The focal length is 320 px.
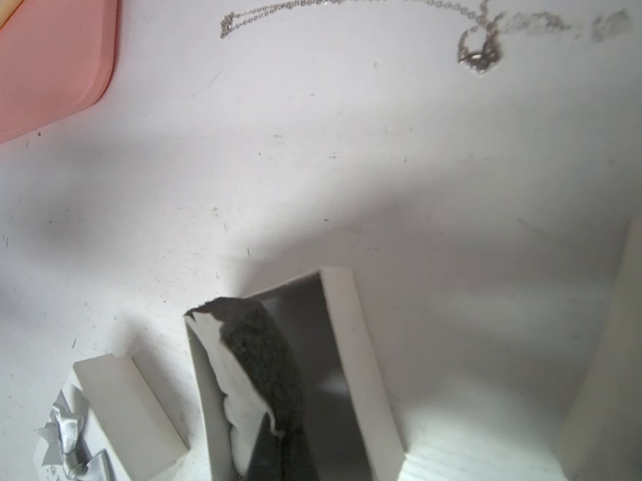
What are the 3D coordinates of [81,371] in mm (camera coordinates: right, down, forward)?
(-134, 68, 163)

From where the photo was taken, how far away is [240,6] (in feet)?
0.594

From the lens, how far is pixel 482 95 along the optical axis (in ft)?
0.423

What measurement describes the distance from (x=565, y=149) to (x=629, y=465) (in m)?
0.085

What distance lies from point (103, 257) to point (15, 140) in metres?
0.203

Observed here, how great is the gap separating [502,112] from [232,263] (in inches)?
5.19

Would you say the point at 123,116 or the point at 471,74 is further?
the point at 123,116

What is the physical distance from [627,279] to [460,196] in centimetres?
5.2

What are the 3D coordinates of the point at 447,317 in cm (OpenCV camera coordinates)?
(4.6, 2.7, 12.6)

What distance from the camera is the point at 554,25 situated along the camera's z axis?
12.2cm

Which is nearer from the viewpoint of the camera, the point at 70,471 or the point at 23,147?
the point at 70,471

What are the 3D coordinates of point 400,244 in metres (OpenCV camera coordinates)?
(0.031, 0.002, 0.135)

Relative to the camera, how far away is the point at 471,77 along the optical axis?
131 mm

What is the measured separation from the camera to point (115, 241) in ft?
0.691

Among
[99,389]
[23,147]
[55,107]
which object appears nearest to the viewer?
[99,389]

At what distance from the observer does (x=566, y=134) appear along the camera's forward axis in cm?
11.8

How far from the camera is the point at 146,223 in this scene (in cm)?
19.8

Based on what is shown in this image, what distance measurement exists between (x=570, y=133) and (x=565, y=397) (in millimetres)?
80

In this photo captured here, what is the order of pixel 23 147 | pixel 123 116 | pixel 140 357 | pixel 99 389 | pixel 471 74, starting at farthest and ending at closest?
1. pixel 23 147
2. pixel 123 116
3. pixel 140 357
4. pixel 99 389
5. pixel 471 74

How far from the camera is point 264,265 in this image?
0.159m

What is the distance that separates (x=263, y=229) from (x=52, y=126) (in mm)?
252

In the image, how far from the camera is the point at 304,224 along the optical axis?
153 millimetres

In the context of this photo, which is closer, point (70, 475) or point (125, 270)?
point (70, 475)
